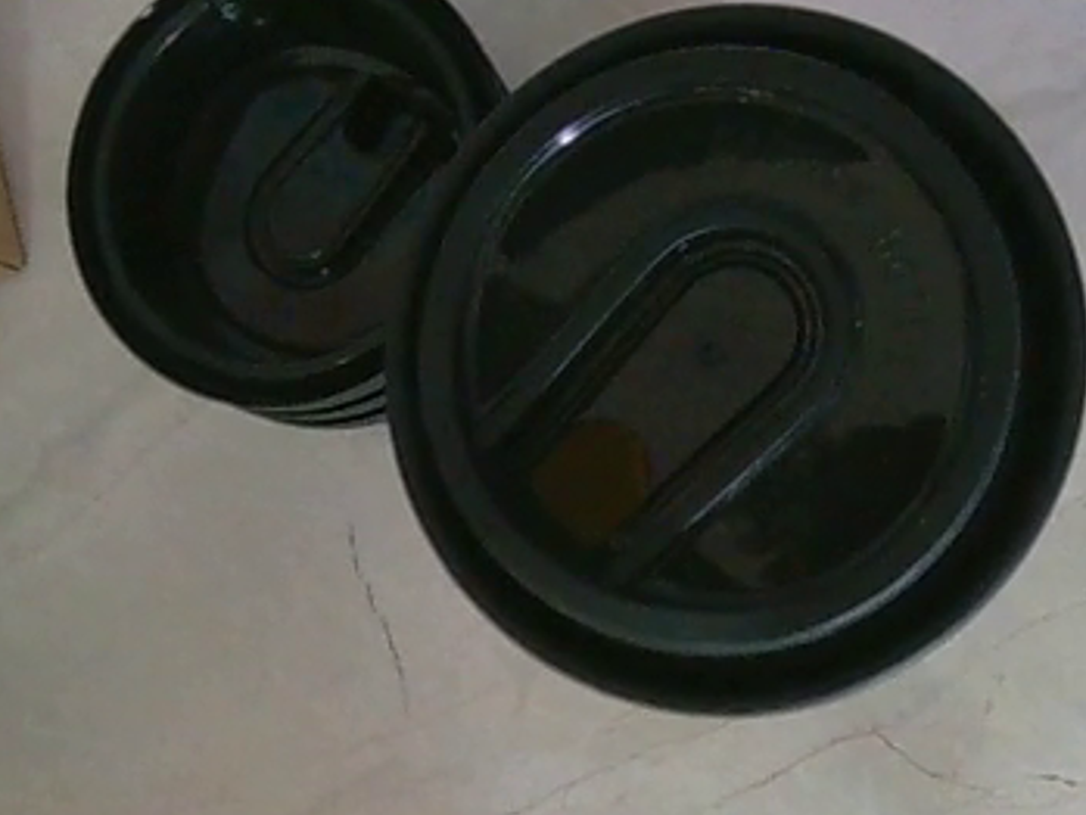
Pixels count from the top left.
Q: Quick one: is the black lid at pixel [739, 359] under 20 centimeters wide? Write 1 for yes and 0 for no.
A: 1
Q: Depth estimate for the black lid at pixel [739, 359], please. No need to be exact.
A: 14 centimeters.
